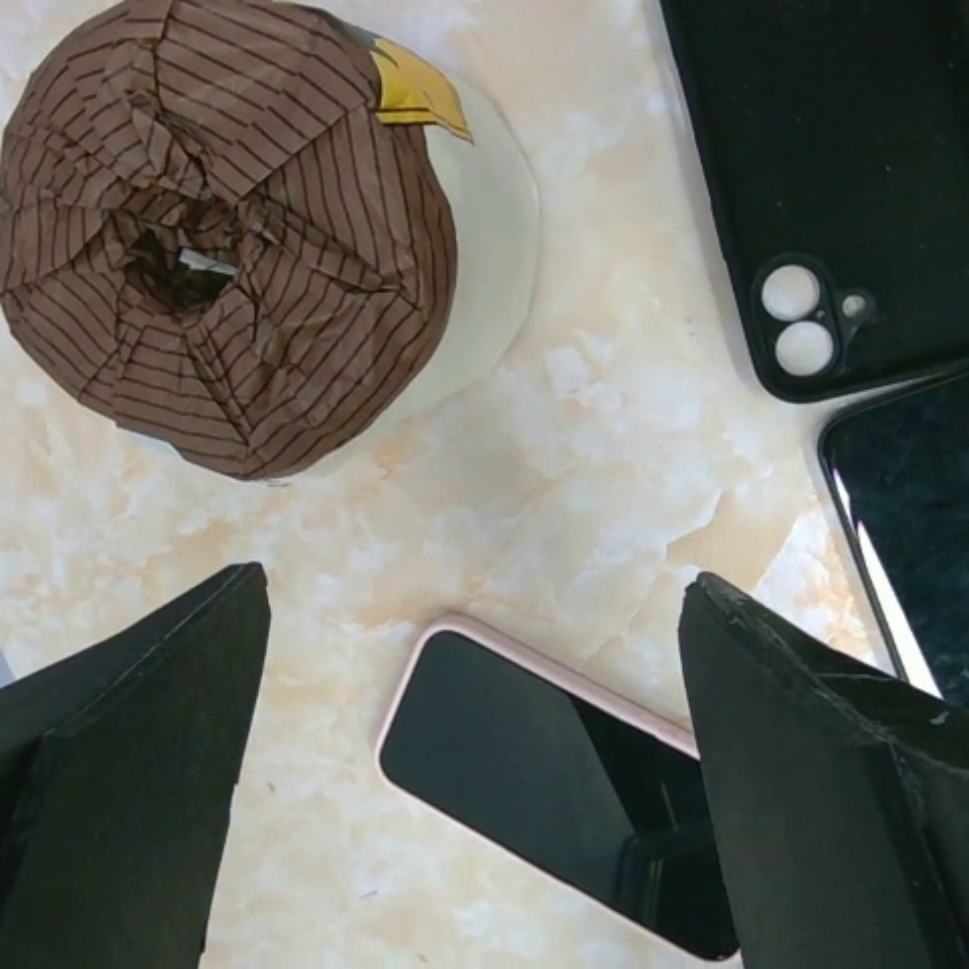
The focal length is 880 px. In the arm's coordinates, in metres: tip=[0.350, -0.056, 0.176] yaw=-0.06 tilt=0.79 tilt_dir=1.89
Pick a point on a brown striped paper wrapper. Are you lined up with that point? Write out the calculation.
Brown striped paper wrapper: pixel (309, 291)
Going straight down, the gripper lands at: (626, 479)
Offset right in the image ~ -0.051 m
Offset up in the image ~ 0.055 m
Image right, in the arm's axes = (cos(yaw), sin(yaw)) = (cos(-0.06), sin(-0.06)) = (0.998, -0.060)
Image up, in the arm's axes = (-sin(yaw), cos(yaw)) = (0.060, 0.998)
Move = offset right * image right + offset up * image up = -0.051 * (0.998, -0.060) + 0.055 * (0.060, 0.998) = (-0.048, 0.058) m
Target = tip + move = (0.350, -0.056) + (-0.048, 0.058) = (0.302, 0.002) m
Distance to move = sqrt((-0.048)**2 + 0.058**2) = 0.075 m
Lined up (within 0.02 m)? 0.075 >= 0.02, so no
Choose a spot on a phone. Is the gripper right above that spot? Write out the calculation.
Phone: pixel (554, 768)
Going straight down, the gripper lands at: (626, 479)
Offset right in the image ~ -0.022 m
Offset up in the image ~ -0.105 m
Image right, in the arm's axes = (cos(yaw), sin(yaw)) = (cos(-0.06), sin(-0.06)) = (0.998, -0.060)
Image up, in the arm's axes = (-sin(yaw), cos(yaw)) = (0.060, 0.998)
Move = offset right * image right + offset up * image up = -0.022 * (0.998, -0.060) + (-0.105) * (0.060, 0.998) = (-0.028, -0.103) m
Target = tip + move = (0.350, -0.056) + (-0.028, -0.103) = (0.322, -0.159) m
Distance to move = sqrt((-0.028)**2 + (-0.103)**2) = 0.107 m
Lined up (within 0.02 m)? 0.107 >= 0.02, so no
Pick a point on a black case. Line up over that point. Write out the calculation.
Black case: pixel (832, 85)
Going straight down, the gripper lands at: (626, 479)
Offset right in the image ~ 0.058 m
Offset up in the image ~ 0.120 m
Image right, in the arm's axes = (cos(yaw), sin(yaw)) = (cos(-0.06), sin(-0.06)) = (0.998, -0.060)
Image up, in the arm's axes = (-sin(yaw), cos(yaw)) = (0.060, 0.998)
Move = offset right * image right + offset up * image up = 0.058 * (0.998, -0.060) + 0.120 * (0.060, 0.998) = (0.065, 0.116) m
Target = tip + move = (0.350, -0.056) + (0.065, 0.116) = (0.415, 0.060) m
Distance to move = sqrt(0.065**2 + 0.116**2) = 0.133 m
Lined up already (within 0.02 m)? 0.133 >= 0.02, so no
